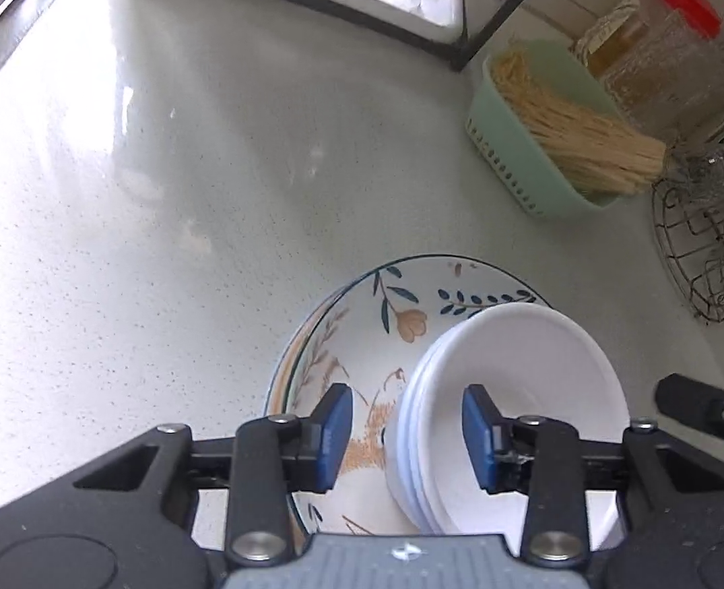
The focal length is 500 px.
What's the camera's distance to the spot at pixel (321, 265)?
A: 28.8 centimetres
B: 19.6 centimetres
A

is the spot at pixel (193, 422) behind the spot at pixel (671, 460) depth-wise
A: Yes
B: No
A

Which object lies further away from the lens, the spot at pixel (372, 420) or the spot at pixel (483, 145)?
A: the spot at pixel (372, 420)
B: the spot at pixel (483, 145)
B

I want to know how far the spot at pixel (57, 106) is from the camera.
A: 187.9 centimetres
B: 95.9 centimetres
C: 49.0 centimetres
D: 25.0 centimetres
D

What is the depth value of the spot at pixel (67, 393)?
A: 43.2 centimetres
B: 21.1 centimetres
B

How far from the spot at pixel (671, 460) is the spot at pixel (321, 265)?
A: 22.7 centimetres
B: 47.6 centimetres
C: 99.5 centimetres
A

